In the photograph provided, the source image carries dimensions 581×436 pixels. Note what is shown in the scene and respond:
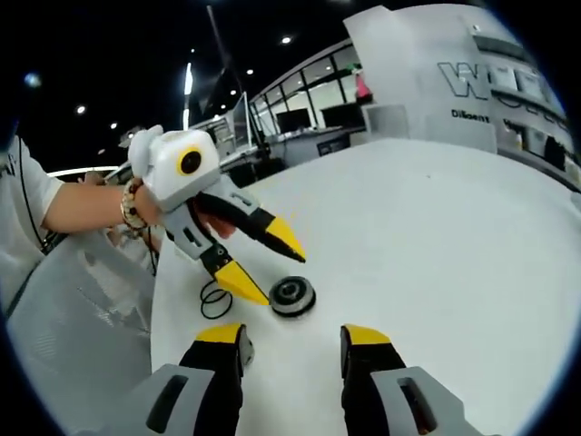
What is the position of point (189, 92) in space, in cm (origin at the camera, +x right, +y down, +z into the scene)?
(-195.6, -264.8, 250.6)

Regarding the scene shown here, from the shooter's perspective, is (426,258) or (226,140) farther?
(226,140)

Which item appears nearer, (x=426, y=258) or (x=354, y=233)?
(x=426, y=258)

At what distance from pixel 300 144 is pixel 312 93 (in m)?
2.10

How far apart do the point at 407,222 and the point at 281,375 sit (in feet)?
0.80

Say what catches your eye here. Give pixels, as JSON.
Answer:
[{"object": "thin black rubber rings", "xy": [215, 299]}]

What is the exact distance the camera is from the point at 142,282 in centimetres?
27.2

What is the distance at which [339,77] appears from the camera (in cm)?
253.7

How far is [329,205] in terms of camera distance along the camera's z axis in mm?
346

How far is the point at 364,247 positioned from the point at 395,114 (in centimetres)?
165.9

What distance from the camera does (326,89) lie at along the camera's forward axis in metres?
2.91

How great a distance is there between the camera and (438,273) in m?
0.15

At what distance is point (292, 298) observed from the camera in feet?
0.53

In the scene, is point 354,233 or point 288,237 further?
point 354,233

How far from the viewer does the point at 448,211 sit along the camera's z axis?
23.1 cm

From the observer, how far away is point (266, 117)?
458.2cm

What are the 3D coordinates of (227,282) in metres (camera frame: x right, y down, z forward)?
(-0.054, 0.042, 0.149)

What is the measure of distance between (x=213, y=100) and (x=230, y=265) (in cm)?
86.2
